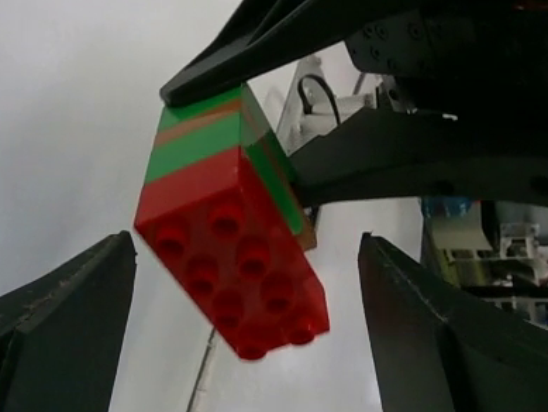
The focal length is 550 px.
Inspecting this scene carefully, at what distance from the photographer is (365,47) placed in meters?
0.217

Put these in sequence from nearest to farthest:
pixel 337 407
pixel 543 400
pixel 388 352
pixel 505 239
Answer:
1. pixel 543 400
2. pixel 388 352
3. pixel 337 407
4. pixel 505 239

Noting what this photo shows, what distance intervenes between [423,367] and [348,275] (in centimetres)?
64.7

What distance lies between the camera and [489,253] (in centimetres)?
558.0

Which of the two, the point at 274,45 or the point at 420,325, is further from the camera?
the point at 274,45

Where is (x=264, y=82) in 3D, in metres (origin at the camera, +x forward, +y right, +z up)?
(0.552, -0.010, 0.125)

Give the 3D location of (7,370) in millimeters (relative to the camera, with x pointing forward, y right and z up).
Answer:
(79, -38, -23)

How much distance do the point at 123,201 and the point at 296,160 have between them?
0.168 m

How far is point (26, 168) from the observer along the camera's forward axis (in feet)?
0.941

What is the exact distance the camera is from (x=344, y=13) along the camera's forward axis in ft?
0.532

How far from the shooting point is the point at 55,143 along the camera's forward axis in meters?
0.305

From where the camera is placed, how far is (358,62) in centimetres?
22.8

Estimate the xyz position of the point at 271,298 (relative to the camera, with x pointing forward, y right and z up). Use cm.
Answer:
(15.8, -0.1, -2.6)

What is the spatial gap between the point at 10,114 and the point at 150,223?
17.9 centimetres

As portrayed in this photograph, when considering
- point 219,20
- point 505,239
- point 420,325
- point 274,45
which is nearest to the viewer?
point 420,325

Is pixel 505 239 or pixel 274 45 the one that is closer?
pixel 274 45

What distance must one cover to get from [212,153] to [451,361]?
0.095 m

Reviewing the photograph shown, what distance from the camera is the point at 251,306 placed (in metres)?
0.162

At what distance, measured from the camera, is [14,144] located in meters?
0.281

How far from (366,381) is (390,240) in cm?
26.4

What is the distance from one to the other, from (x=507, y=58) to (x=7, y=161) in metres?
0.236

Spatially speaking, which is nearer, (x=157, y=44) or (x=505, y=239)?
(x=157, y=44)

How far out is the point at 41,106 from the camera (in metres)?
0.298
